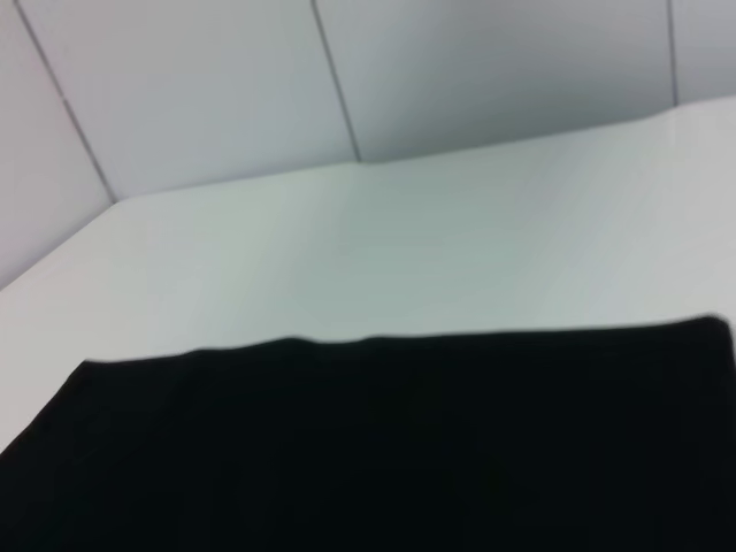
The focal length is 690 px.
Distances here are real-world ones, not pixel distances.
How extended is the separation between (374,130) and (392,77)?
75 millimetres

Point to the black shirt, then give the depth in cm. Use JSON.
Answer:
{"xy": [380, 450], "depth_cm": 43.9}

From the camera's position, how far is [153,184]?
3.456ft

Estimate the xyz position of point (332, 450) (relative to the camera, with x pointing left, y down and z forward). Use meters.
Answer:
(0.027, 0.111, 0.451)

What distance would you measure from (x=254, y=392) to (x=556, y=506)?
0.824 feet

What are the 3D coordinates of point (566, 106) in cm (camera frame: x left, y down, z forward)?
(-22.8, -20.5, 83.4)

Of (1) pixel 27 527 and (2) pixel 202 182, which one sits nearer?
(1) pixel 27 527

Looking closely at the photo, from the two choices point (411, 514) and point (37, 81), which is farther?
point (37, 81)

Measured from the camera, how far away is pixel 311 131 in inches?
36.95

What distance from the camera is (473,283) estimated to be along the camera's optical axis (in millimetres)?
587

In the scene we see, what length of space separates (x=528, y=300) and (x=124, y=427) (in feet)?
1.07

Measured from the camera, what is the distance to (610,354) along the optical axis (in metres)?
0.46

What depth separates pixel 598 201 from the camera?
65.2 cm

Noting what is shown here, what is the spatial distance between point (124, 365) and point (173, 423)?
0.13 meters

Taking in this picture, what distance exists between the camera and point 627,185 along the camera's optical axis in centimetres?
66.4

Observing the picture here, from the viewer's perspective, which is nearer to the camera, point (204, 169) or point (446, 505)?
point (446, 505)

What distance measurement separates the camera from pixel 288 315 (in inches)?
24.81

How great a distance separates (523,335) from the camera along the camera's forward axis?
504 millimetres
